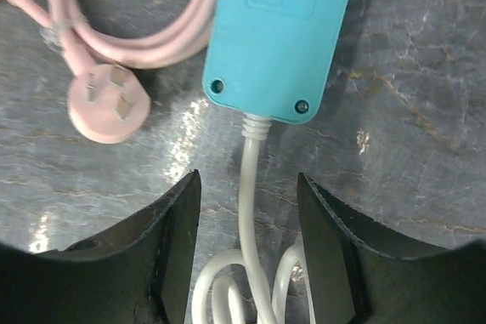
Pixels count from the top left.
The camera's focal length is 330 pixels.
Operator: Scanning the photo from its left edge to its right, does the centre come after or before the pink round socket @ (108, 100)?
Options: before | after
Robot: after
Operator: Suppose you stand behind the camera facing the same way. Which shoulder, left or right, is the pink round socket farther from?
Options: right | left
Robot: right
